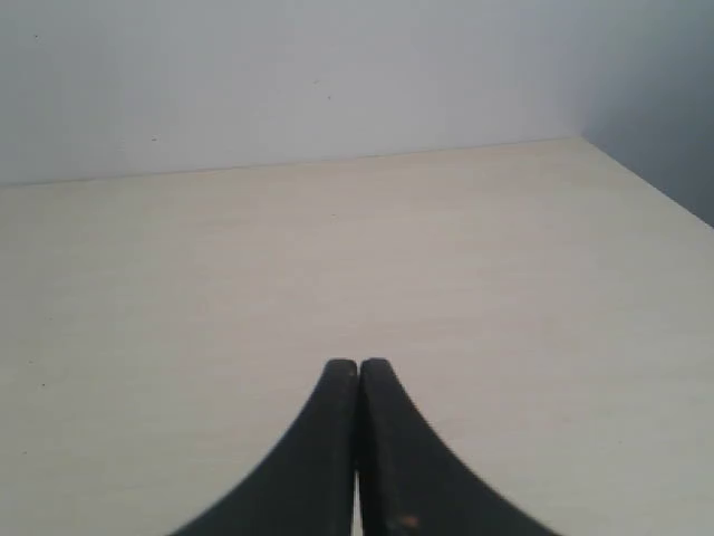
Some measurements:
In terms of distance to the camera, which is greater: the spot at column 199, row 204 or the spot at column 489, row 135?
The spot at column 489, row 135
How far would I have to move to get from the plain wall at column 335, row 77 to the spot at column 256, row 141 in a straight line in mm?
116 millimetres
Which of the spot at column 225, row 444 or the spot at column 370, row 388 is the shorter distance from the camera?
The spot at column 370, row 388
